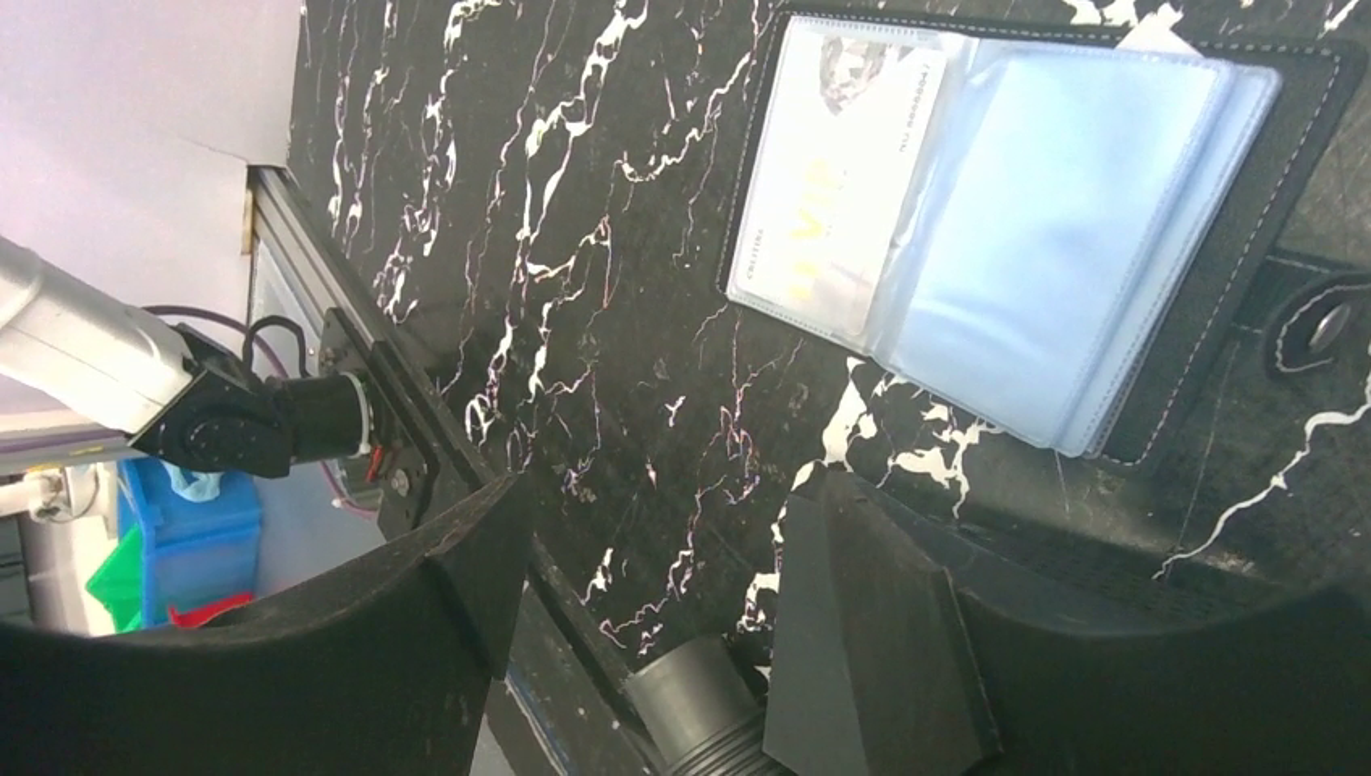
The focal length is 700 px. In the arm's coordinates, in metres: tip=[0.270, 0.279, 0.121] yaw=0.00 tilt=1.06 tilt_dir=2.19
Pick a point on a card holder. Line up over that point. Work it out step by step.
Card holder: at (1035, 243)
Where the gripper would land: (914, 433)
Error right in the picture ≈ 0.040 m
Error up in the picture ≈ 0.055 m
Picture right, in the arm's axes = (cos(yaw), sin(yaw)) = (cos(0.00), sin(0.00)) = (1.000, 0.000)
Picture up, in the arm's axes = (-sin(yaw), cos(yaw)) = (0.000, 1.000)
Move = error right · picture right + error up · picture up = 0.040 · (1.000, 0.000) + 0.055 · (0.000, 1.000) = (0.040, 0.055) m
Target = tip + move = (0.270, 0.279) + (0.040, 0.055) = (0.310, 0.334) m
Distance to move = √(0.040² + 0.055²) = 0.068 m
Already lined up (within 0.02 m)? 0.068 ≥ 0.02, so no
